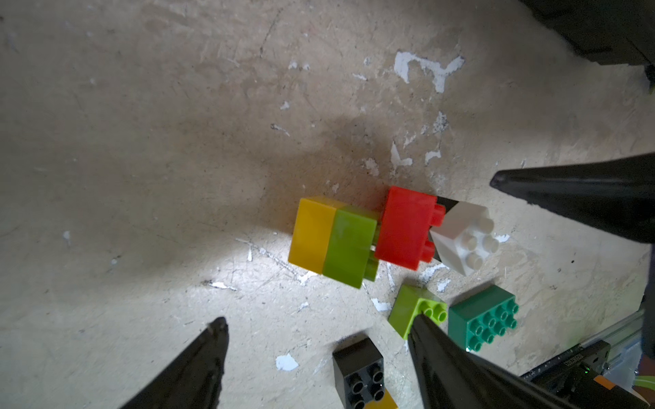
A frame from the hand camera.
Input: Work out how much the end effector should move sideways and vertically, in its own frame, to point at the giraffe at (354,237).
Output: right: 1.4 cm, up: 2.4 cm
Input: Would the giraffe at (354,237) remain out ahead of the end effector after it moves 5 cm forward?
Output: no
